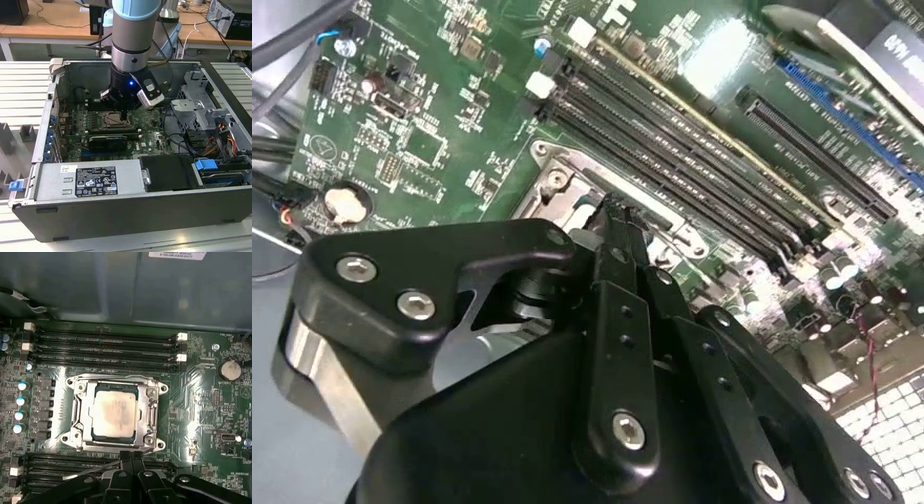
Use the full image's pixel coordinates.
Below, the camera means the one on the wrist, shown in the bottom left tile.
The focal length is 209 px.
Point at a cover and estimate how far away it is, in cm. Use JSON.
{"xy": [149, 410], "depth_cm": 20.1}
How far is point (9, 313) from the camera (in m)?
0.207
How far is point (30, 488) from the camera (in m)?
0.196
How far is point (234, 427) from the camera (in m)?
0.207
